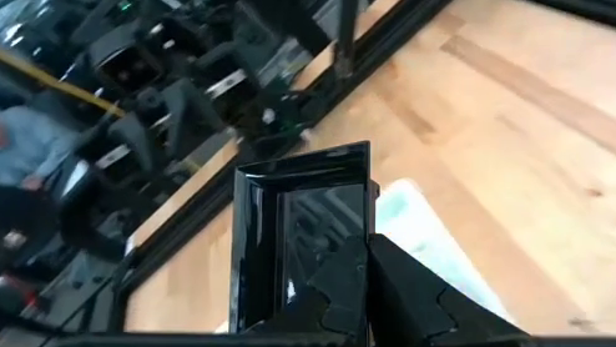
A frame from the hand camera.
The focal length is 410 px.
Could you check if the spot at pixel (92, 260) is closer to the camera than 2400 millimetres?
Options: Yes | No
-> No
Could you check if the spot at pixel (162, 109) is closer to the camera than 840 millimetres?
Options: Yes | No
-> Yes
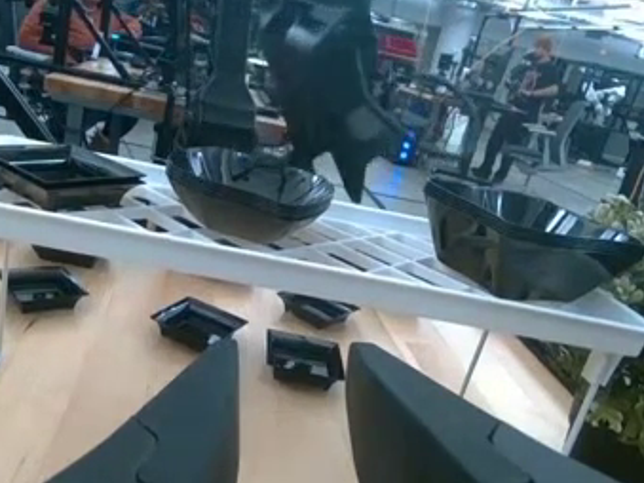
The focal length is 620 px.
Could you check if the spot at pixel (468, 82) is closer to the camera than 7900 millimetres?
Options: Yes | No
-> Yes
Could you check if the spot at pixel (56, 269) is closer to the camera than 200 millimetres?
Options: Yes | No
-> No
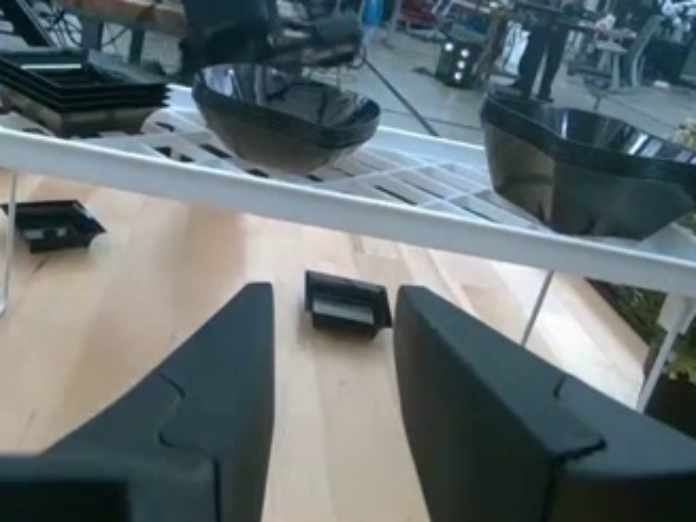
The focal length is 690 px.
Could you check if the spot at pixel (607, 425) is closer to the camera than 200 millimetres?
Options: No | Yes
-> Yes
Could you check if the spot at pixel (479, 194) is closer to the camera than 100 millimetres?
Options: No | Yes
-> No
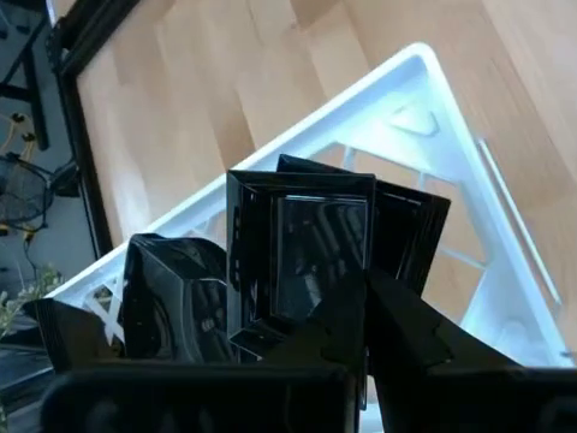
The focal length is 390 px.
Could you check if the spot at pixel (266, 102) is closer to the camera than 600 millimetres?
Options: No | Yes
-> Yes
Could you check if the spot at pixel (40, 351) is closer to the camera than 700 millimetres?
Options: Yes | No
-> Yes
